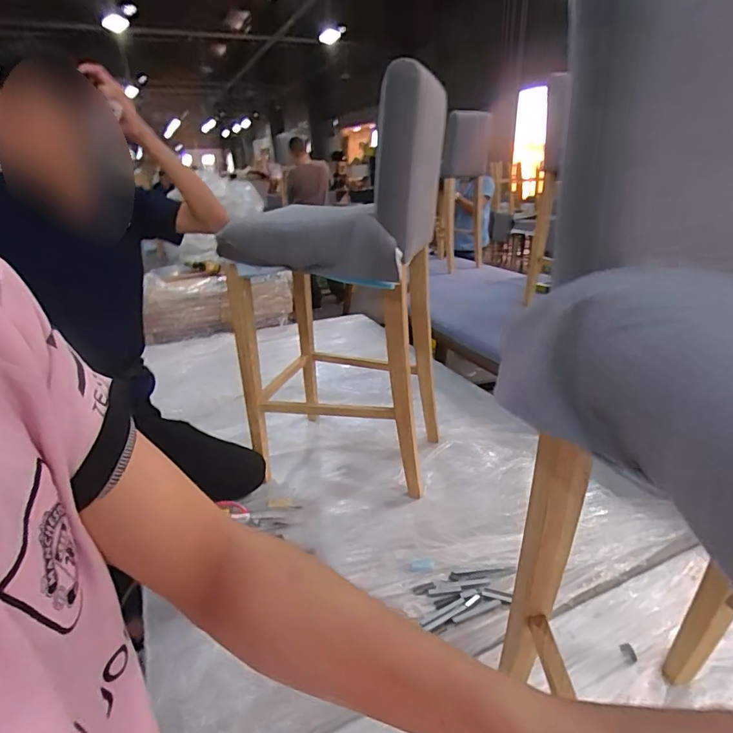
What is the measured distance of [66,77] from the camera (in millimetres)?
1029

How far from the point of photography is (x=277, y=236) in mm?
1032

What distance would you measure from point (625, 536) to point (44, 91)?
5.271 ft

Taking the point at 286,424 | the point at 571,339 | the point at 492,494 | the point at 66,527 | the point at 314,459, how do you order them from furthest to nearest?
1. the point at 286,424
2. the point at 314,459
3. the point at 492,494
4. the point at 571,339
5. the point at 66,527

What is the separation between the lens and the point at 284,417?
1.531m

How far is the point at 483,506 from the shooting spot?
3.863ft

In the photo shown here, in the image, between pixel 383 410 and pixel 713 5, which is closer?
pixel 713 5

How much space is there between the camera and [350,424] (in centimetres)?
155.9

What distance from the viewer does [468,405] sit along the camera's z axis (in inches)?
67.12

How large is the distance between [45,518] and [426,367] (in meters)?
1.198

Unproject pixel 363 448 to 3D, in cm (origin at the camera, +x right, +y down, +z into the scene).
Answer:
(-0.9, 25.3, 146.1)

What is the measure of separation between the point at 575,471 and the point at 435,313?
5.953 feet

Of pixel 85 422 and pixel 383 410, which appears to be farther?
pixel 383 410

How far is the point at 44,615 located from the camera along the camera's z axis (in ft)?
0.726

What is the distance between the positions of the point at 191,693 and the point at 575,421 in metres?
0.762

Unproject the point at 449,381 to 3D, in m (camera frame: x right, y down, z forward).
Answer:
(0.323, 0.059, 1.854)

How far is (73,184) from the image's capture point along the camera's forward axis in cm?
114.9

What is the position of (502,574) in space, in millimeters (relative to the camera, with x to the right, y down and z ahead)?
(279, 426, 974)

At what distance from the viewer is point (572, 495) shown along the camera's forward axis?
20.70 inches

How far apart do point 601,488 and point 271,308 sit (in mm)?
1891

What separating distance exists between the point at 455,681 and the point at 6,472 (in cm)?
24.4

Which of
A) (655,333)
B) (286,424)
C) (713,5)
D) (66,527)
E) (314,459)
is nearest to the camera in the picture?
(66,527)

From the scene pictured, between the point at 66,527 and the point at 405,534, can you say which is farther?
the point at 405,534
